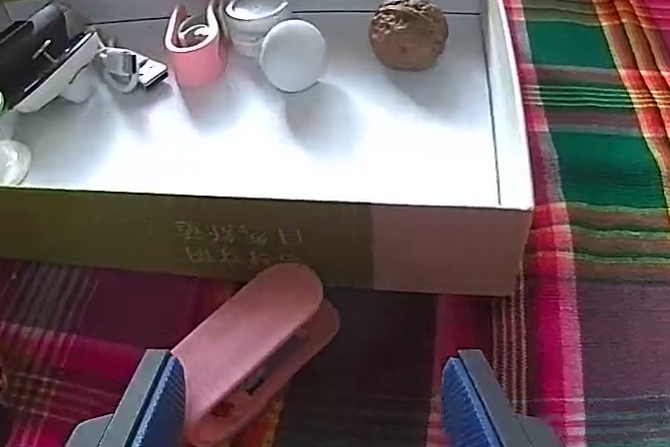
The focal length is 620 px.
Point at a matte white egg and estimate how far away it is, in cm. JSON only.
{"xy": [292, 61], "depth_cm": 21.5}
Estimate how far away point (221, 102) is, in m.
0.228
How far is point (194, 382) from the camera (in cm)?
13.2
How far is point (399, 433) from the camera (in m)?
0.139
